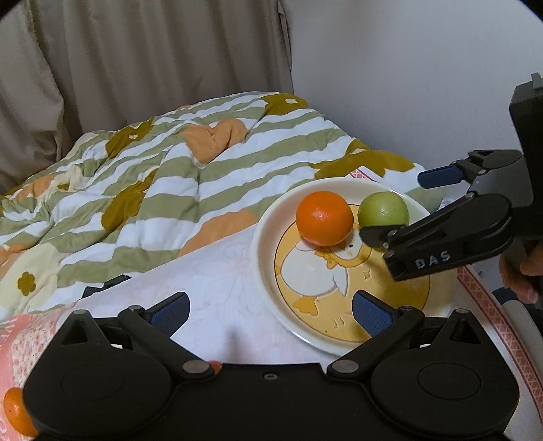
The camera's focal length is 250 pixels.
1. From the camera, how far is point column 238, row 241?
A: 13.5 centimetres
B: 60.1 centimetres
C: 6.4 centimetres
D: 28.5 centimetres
D
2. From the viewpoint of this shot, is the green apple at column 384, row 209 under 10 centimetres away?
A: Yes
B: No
B
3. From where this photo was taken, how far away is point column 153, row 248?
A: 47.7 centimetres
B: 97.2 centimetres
A
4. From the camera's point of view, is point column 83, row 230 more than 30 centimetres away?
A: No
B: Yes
B
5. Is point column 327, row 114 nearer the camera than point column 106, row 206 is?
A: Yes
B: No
B
